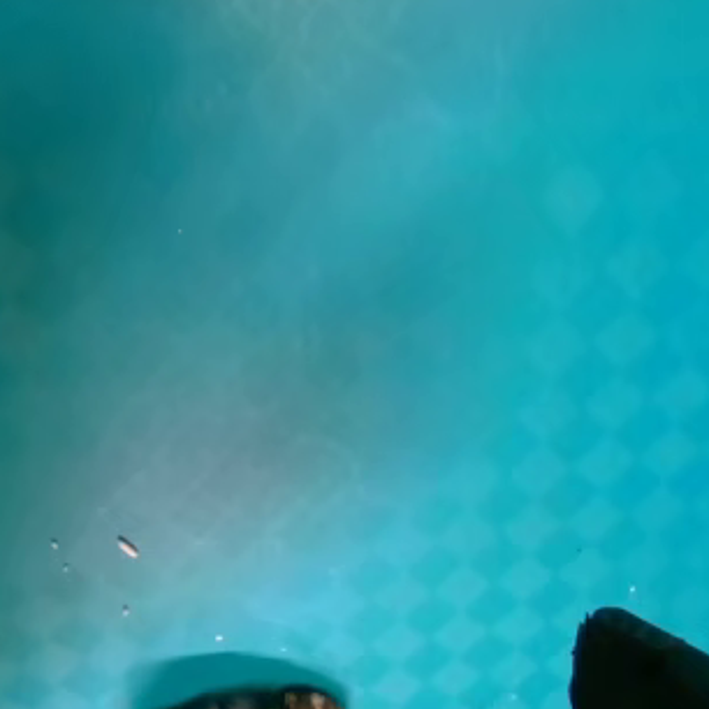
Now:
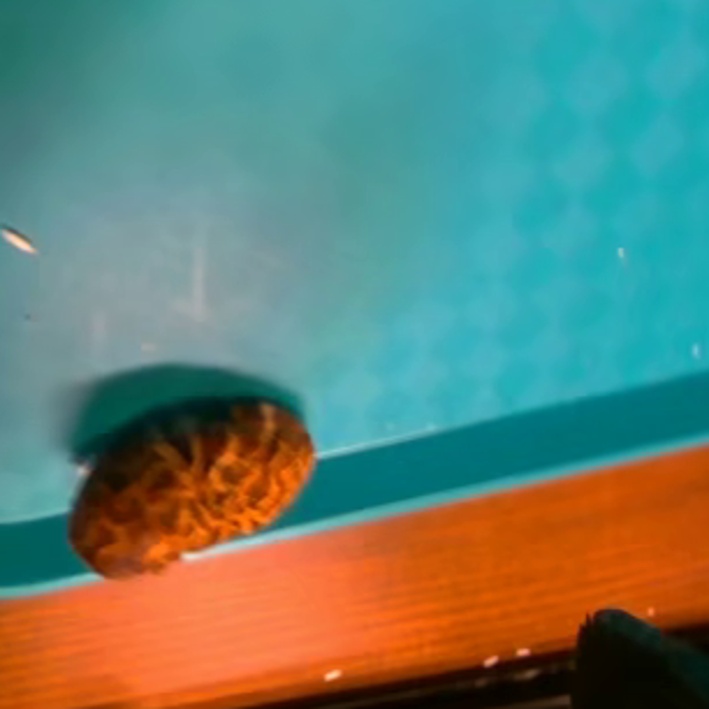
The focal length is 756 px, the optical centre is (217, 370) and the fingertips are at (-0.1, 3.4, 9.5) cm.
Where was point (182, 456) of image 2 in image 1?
out of view
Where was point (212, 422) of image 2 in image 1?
out of view
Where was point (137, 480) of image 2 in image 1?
out of view
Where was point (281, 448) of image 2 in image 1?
out of view
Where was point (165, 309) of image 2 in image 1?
[238, 608]
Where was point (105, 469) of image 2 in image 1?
out of view
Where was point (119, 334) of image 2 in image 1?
[196, 626]
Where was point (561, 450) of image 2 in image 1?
out of view
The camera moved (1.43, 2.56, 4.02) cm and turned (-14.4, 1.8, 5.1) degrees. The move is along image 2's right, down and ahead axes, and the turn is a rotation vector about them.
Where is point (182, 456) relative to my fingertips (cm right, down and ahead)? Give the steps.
Same point in image 1: out of view, so can't triangulate
Depth by eye: about 17.9 cm
Right of the camera = (x - centre x) * depth / focal length = (182 - 217) * 17.9 / 756 = -0.8 cm
Down from the camera = (y - centre y) * depth / focal length = (456 - 370) * 17.9 / 756 = 2.0 cm
Offset = (right, down, depth) - fingertips = (-0.8, 2.0, 17.9) - (-0.1, 3.4, 9.5) = (-0.7, -1.4, 8.4) cm
Between the fingers? no
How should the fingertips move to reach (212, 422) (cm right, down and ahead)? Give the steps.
Same point in image 1: out of view, so can't triangulate
Depth by eye: about 18.8 cm
Right of the camera = (x - centre x) * depth / focal length = (212 - 217) * 18.8 / 756 = -0.1 cm
Down from the camera = (y - centre y) * depth / focal length = (422 - 370) * 18.8 / 756 = 1.3 cm
Offset = (right, down, depth) - fingertips = (-0.1, 1.3, 18.8) - (-0.1, 3.4, 9.5) = (0.0, -2.1, 9.3) cm
Between the fingers? no
